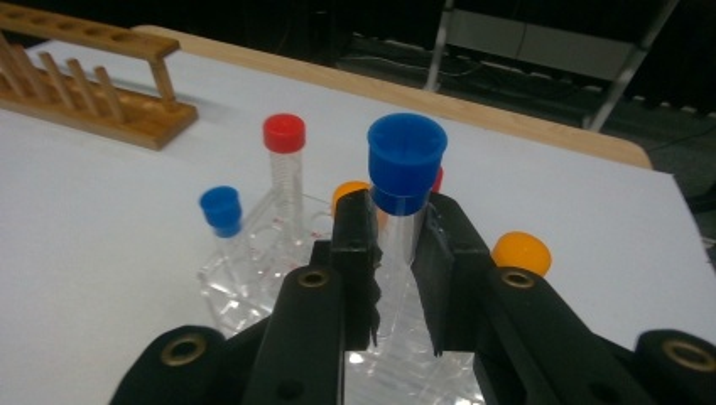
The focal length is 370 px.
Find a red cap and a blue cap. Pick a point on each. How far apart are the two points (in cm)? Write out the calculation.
Red cap: pixel (284, 127), depth ≈ 17.7 cm
Blue cap: pixel (406, 137), depth ≈ 6.5 cm
Gap across the image ≈ 5.0 cm
Depth gap = 17.7 - 6.5 = 11.2 cm
Straight-line distance = √(gap across the image² + depth gap²) = √(5.0² + 11.2²) = 12.3 cm
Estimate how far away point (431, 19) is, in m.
2.004
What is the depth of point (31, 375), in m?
0.206
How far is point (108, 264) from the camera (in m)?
0.262
